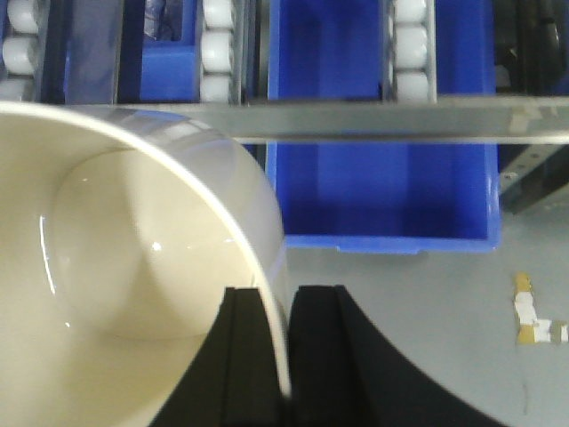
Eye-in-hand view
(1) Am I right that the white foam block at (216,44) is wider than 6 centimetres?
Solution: no
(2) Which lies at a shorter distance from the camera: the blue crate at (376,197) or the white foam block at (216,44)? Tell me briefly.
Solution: The white foam block is closest.
